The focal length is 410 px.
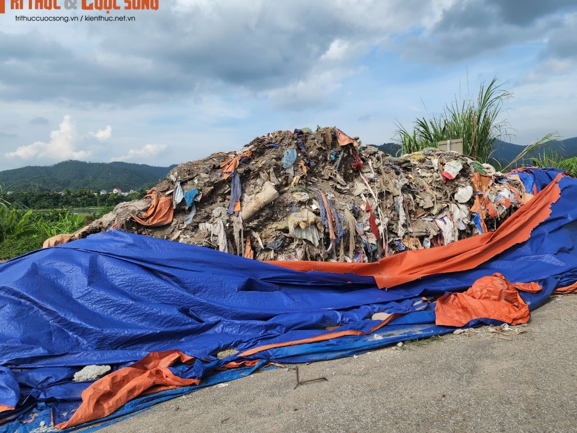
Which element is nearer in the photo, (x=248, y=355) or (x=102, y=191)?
(x=248, y=355)

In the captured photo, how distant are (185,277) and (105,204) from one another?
13.5 m

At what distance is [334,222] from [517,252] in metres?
2.20

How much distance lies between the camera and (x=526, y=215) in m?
4.93

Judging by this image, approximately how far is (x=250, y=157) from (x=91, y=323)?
2.63 m

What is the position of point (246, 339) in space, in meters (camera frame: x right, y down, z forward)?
(-0.34, 1.01, 3.42)

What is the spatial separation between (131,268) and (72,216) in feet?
26.3

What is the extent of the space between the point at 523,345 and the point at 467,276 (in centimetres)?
140

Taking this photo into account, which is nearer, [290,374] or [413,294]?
[290,374]

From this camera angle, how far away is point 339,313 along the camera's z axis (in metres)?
3.73

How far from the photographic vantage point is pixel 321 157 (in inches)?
215

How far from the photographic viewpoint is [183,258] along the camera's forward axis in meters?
3.81

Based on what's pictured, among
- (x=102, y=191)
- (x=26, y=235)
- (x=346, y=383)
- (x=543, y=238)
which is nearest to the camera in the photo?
(x=346, y=383)

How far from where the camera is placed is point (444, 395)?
2.54 m

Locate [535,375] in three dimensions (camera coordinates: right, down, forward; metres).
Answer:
(1.64, 1.05, 2.70)

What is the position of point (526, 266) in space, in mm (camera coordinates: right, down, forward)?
(2703, 566, 4623)

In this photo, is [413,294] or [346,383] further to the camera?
[413,294]

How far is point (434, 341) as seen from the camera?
341cm

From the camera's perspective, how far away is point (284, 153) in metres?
5.20

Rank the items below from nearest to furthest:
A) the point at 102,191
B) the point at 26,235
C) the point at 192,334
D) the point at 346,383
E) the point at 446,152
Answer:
the point at 346,383
the point at 192,334
the point at 446,152
the point at 26,235
the point at 102,191

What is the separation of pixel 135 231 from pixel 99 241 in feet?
2.26

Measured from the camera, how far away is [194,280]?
3.70m

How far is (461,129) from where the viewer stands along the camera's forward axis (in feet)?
27.1
